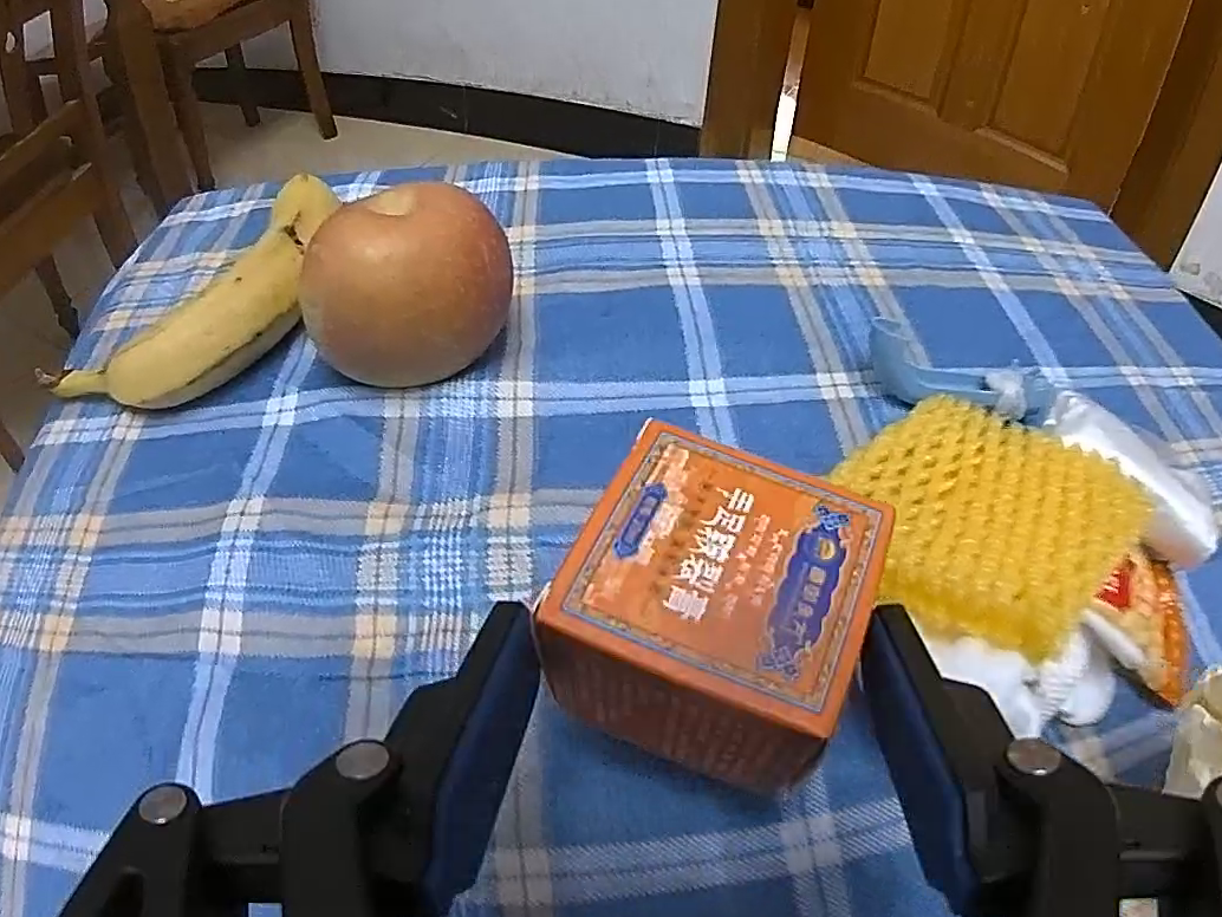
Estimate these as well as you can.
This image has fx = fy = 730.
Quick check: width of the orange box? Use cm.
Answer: 4.7cm
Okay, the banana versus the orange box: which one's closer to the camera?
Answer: the orange box
